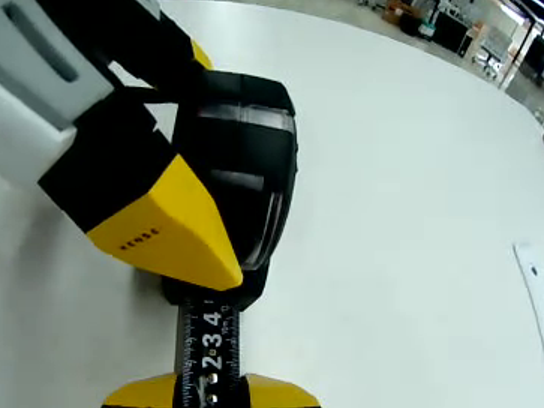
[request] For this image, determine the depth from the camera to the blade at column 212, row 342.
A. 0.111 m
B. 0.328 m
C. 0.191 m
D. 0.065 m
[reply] A.
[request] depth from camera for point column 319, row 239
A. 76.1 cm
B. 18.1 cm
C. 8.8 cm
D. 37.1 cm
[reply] B.
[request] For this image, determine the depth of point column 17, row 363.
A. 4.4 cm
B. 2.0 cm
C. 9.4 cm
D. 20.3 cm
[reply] C.
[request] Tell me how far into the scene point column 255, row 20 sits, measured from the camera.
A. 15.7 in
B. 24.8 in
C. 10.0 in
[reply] A.
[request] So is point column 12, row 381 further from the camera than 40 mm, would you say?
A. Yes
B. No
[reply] A.
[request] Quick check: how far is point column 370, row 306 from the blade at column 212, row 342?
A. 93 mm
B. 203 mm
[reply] A.
